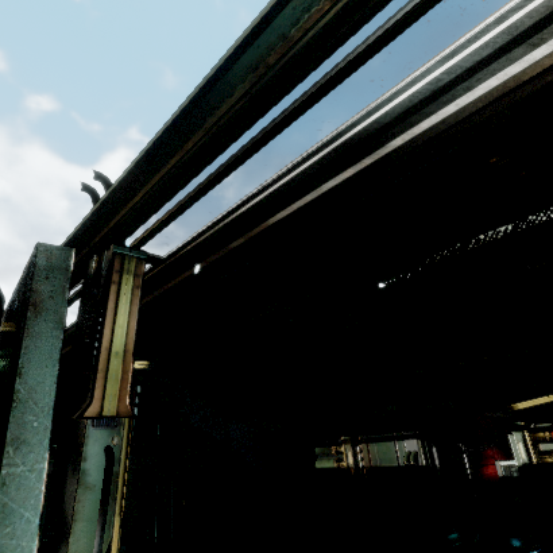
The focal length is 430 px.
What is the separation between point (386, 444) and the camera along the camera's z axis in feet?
32.0

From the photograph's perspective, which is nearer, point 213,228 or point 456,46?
point 456,46

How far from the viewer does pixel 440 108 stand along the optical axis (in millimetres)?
2509

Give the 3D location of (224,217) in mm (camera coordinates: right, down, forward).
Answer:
(-432, -488, 3469)

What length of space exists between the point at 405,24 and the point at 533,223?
4053mm

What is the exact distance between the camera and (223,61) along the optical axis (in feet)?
3.19

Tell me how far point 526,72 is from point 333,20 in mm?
1812

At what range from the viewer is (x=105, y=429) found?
153 cm

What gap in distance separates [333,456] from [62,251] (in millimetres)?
10478

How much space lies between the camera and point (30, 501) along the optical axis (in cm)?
143

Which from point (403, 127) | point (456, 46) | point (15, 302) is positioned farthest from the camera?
point (403, 127)

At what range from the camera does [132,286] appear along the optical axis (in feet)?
5.46

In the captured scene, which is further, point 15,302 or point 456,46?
point 456,46

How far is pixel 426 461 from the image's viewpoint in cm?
909

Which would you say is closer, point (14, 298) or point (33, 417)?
point (33, 417)

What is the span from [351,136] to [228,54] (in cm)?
184

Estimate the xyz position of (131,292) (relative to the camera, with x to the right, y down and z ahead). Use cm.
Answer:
(-57, 6, 166)

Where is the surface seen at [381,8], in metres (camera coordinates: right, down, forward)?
(0.33, -0.85, 1.33)

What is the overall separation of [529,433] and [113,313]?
830cm

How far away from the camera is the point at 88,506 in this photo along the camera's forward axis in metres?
1.46

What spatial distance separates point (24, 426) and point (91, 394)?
0.25 metres

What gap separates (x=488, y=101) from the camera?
250 cm

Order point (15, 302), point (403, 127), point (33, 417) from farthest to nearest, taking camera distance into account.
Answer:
point (403, 127) → point (15, 302) → point (33, 417)
